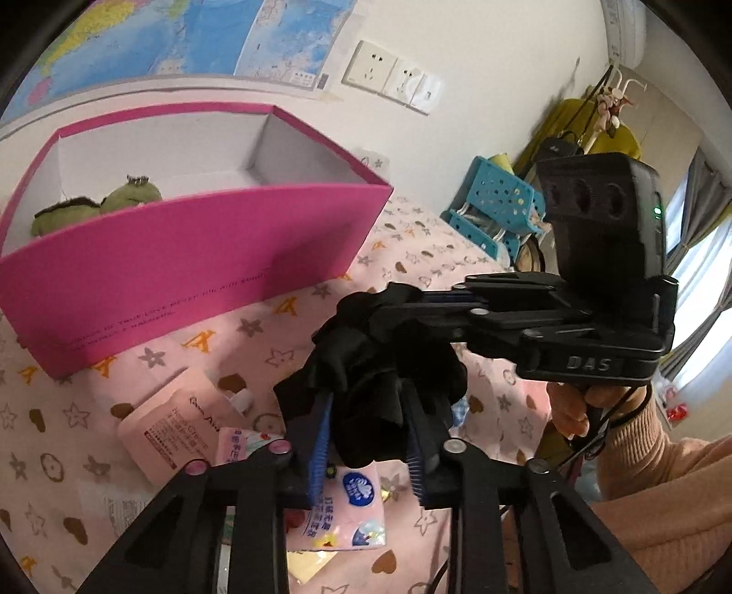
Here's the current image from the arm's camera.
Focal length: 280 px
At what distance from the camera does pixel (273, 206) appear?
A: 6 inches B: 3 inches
A

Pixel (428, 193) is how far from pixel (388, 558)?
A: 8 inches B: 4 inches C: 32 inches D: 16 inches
C

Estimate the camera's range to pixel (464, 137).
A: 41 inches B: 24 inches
B

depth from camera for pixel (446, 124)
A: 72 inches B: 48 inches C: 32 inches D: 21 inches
D

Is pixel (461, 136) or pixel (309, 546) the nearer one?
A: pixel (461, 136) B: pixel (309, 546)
B

